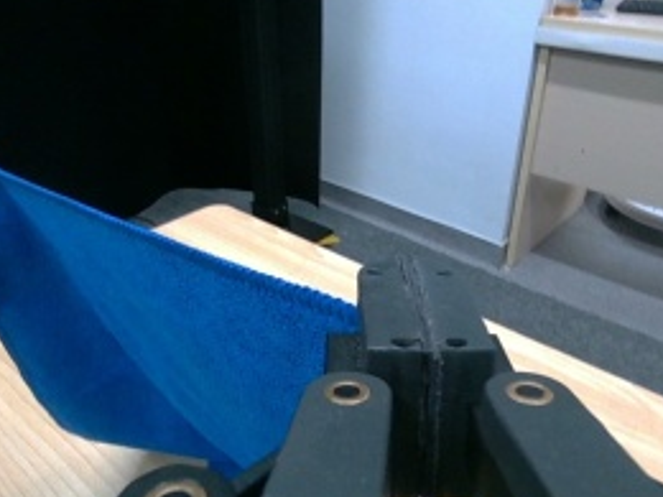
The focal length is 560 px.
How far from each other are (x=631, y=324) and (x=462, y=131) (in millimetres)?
724

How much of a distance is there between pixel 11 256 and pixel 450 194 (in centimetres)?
159.4

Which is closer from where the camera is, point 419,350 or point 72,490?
point 419,350

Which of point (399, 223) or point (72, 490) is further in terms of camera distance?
point (399, 223)

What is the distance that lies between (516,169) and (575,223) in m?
0.522

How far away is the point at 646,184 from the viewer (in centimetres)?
138.5

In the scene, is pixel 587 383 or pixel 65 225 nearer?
pixel 65 225

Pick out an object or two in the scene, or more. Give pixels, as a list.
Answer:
- cloth (136, 332)

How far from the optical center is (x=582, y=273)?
167.7 cm

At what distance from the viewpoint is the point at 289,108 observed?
1.735m

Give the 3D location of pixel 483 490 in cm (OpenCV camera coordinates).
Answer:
(2.1, 3.3, 7.4)

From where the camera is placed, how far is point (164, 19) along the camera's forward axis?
5.247ft

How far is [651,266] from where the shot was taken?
170.3 centimetres

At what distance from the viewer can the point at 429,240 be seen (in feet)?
6.172

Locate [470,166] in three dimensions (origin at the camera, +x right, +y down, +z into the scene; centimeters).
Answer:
(42.5, -24.8, 168.2)

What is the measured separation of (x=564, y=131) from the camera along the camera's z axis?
1.475m

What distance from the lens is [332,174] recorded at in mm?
2118

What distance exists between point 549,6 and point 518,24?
81 millimetres
